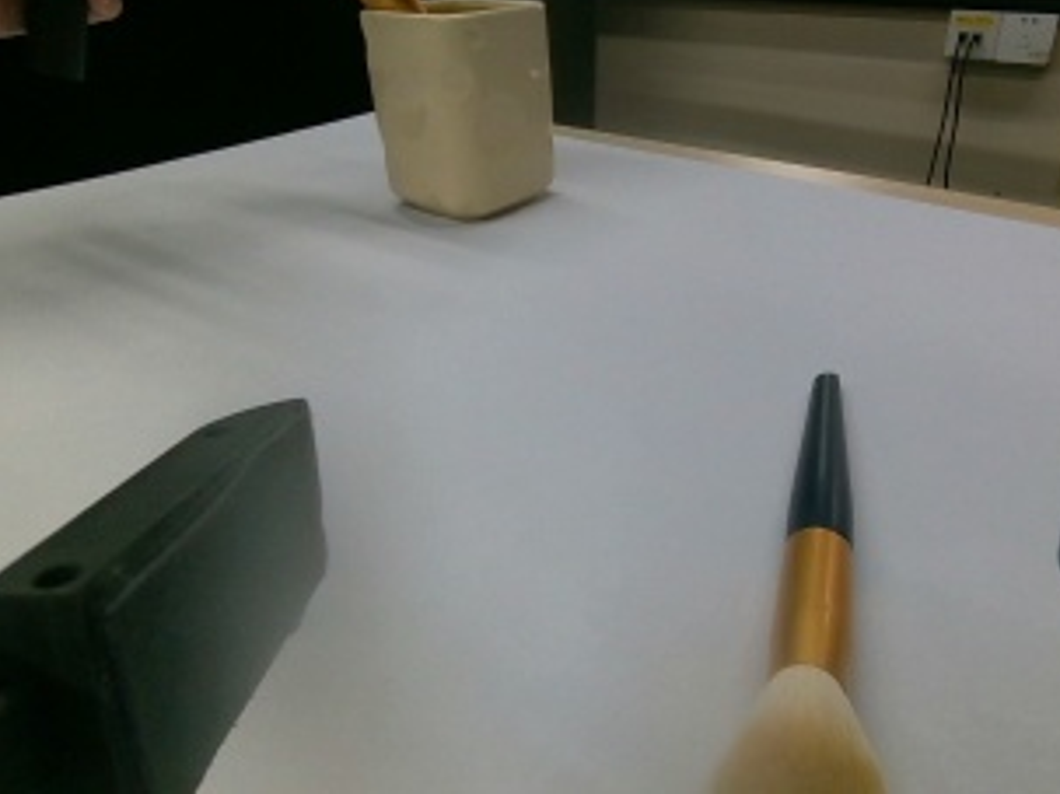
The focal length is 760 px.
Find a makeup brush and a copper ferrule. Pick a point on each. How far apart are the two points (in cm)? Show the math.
Makeup brush: at (799, 750), depth ≈ 12.7 cm
Copper ferrule: at (816, 589), depth ≈ 16.9 cm
Offset across the image ≈ 2.0 cm
Depth offset = 16.9 − 12.7 = 4.2 cm
Distance = √(offset across the image² + depth offset²) = √(2.0² + 4.2²) = 4.7 cm
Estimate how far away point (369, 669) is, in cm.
17.4
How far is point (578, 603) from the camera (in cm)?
19.0
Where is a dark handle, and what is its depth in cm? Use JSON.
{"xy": [43, 8], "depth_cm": 36.0}
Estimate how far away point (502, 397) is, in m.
0.272
